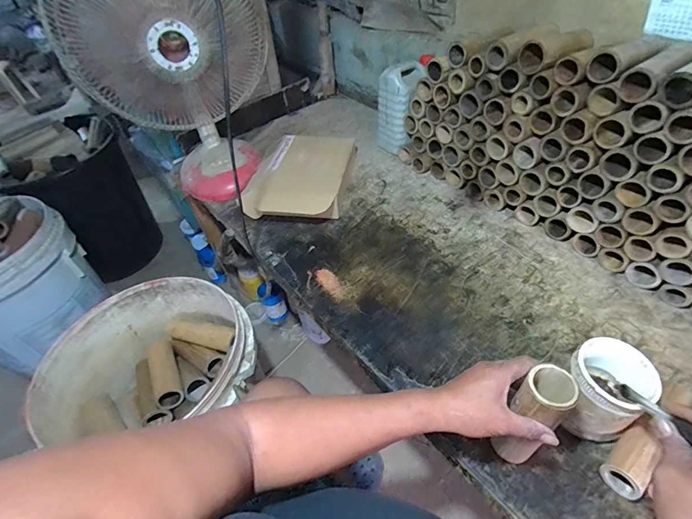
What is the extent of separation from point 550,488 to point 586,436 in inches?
3.56

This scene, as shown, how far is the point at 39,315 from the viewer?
1093 mm

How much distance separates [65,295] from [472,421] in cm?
120.5

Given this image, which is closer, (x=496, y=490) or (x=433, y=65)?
(x=496, y=490)

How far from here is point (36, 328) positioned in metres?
1.123

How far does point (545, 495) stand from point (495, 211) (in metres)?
0.595

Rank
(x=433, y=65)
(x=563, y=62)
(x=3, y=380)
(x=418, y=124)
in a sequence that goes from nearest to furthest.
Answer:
(x=563, y=62) → (x=433, y=65) → (x=418, y=124) → (x=3, y=380)

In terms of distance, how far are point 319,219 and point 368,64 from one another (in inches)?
28.41

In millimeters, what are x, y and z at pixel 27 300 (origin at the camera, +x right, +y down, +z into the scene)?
(-840, 107, 1038)

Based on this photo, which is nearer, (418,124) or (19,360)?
(418,124)

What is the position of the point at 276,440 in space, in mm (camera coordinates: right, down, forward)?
(-70, 184, 396)

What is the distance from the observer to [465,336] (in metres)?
0.673

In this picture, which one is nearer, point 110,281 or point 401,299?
point 401,299

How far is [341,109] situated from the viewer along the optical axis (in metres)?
1.346

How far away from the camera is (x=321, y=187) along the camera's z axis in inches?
34.97

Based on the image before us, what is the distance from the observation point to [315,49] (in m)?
1.358

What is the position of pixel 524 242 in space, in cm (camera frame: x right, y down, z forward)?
(39.9, -3.9, 83.2)

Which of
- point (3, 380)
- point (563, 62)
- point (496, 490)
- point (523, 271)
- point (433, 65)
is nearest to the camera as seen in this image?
point (496, 490)

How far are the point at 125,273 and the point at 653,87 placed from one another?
1779mm

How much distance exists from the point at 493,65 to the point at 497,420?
665 mm

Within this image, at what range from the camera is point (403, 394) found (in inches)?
17.71

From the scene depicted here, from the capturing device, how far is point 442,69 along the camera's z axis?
2.770 ft

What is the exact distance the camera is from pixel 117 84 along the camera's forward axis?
77.7cm
